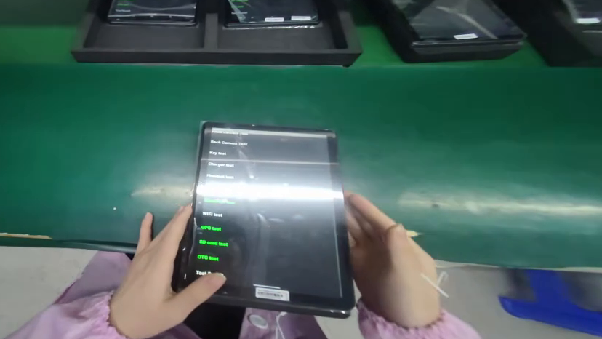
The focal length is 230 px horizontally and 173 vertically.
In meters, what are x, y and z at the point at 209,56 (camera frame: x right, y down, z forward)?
(-0.120, -0.225, 0.312)

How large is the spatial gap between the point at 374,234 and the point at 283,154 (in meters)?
0.135

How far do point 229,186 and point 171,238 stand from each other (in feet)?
0.312

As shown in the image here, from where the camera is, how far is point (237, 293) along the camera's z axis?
23.1 cm

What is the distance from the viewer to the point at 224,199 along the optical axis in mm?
249

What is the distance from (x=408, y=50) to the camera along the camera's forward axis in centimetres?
45.5

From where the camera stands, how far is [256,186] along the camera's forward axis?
268 mm

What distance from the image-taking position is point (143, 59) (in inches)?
10.56

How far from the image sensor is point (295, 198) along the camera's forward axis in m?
0.281

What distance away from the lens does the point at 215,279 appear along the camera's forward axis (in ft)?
0.613

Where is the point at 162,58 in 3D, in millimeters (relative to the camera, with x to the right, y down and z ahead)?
(-182, -219, 279)

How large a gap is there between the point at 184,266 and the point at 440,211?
0.308 metres

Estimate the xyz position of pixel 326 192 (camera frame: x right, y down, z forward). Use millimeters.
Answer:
(23, 32, 299)

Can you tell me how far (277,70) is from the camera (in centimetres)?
35.2

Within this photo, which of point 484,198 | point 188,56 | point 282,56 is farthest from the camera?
point 484,198

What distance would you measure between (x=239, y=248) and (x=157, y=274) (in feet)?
0.285

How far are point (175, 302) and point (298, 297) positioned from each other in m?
0.119

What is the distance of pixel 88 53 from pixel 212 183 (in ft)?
1.061

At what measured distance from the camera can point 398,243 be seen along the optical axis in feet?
0.864

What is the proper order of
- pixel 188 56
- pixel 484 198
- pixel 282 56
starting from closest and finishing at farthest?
pixel 188 56 < pixel 282 56 < pixel 484 198

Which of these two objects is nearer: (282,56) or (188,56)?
(188,56)

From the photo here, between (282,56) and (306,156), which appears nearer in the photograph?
(306,156)
